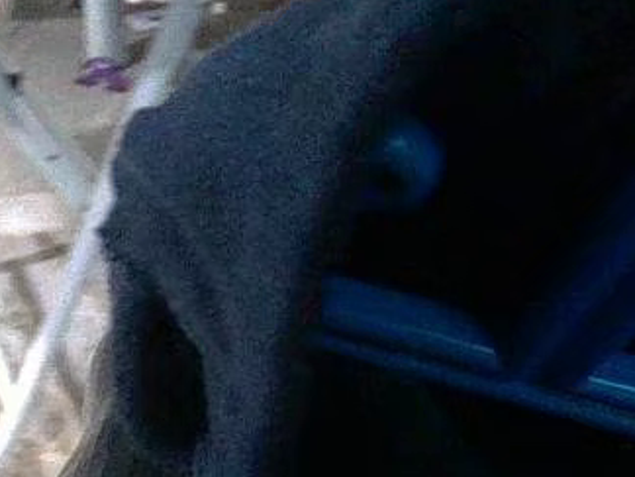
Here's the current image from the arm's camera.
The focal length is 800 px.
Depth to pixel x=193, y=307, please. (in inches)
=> 2.3
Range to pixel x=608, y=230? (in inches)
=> 2.7
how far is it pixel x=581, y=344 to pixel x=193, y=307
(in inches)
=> 1.4
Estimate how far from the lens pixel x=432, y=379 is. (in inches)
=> 3.0
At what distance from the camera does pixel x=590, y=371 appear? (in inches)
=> 3.0
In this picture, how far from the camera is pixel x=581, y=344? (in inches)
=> 2.9
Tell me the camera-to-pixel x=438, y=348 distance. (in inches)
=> 2.9
